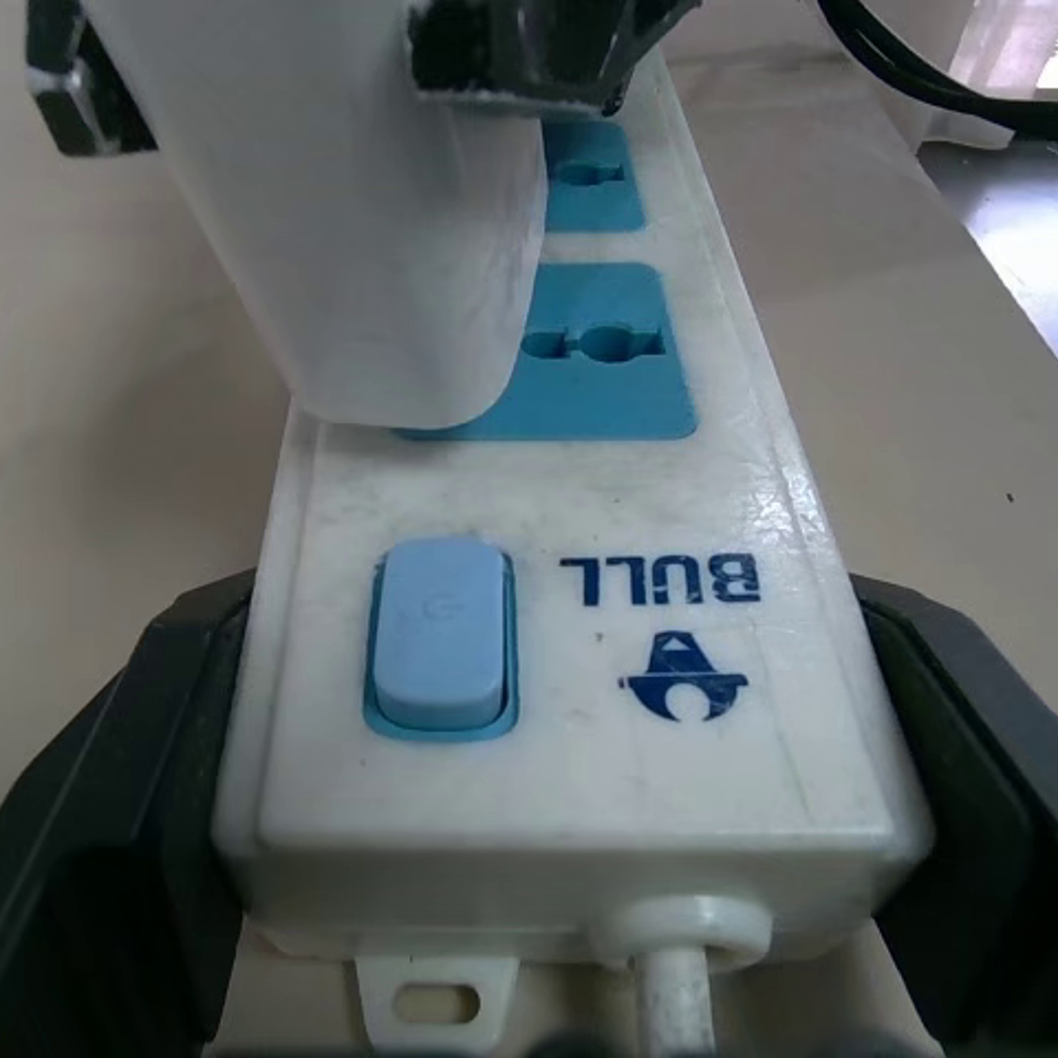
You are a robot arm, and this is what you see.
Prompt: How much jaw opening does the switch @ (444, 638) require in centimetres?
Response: roughly 1.2 centimetres

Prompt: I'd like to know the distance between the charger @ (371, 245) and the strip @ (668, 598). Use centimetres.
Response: 4.1 centimetres

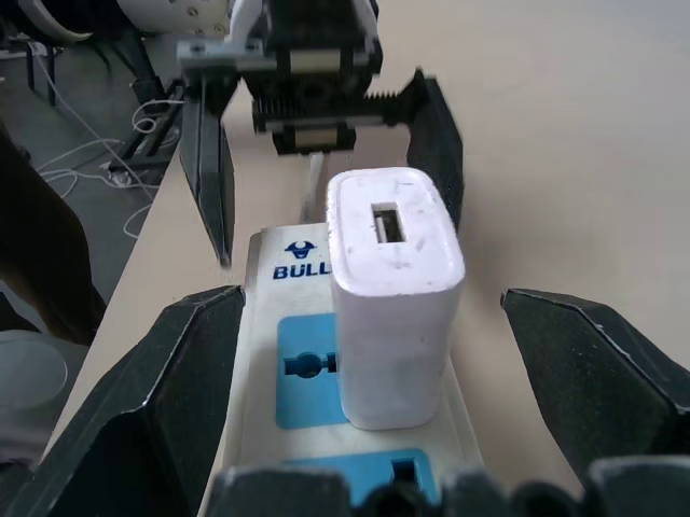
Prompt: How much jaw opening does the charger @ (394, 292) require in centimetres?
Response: roughly 2.2 centimetres

